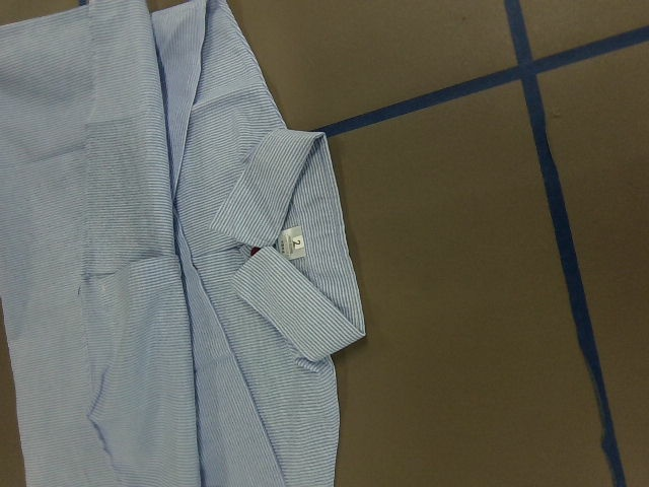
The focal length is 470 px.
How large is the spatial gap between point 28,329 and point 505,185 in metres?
0.481

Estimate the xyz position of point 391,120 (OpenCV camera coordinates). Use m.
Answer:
(0.051, -0.094, 0.360)

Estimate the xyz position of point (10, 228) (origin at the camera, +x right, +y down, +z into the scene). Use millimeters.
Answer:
(-342, -14, 507)

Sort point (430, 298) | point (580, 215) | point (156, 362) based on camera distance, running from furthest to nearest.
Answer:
point (156, 362) → point (430, 298) → point (580, 215)

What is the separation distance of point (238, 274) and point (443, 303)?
163 mm

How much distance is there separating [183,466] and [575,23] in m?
0.455

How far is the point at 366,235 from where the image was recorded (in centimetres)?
36.3

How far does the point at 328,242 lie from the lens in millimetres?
373

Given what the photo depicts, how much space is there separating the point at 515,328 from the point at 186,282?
0.887 ft

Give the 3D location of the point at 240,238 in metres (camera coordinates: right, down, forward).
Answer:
(-0.071, -0.003, 0.391)

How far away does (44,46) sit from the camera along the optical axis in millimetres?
501

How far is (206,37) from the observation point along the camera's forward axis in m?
0.425

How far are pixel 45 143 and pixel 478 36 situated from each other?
43.8 centimetres

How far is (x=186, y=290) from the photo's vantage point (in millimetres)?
413

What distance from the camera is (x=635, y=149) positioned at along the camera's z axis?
0.301 metres

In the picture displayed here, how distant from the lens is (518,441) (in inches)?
12.54

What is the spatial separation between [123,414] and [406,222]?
12.31 inches

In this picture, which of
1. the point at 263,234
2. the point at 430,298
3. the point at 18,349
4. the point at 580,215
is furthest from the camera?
the point at 18,349

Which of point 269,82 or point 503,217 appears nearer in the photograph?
point 503,217

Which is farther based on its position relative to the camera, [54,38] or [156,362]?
[54,38]

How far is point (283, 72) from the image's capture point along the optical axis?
1.295 feet

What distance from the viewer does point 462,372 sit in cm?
33.4
